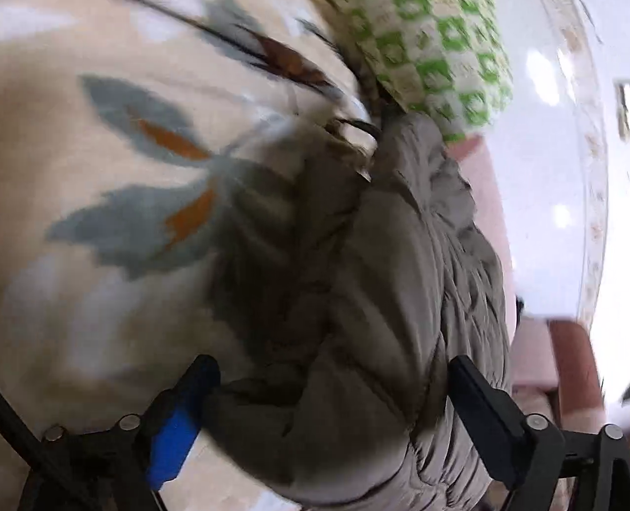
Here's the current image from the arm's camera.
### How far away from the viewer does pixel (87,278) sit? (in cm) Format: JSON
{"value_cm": 7.3}

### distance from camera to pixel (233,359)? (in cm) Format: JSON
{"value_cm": 11.7}

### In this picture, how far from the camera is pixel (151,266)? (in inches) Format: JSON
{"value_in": 3.8}

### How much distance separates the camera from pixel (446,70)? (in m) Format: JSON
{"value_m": 0.274}

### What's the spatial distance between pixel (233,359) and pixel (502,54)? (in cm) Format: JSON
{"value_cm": 42.1}

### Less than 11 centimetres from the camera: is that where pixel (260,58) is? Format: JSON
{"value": false}

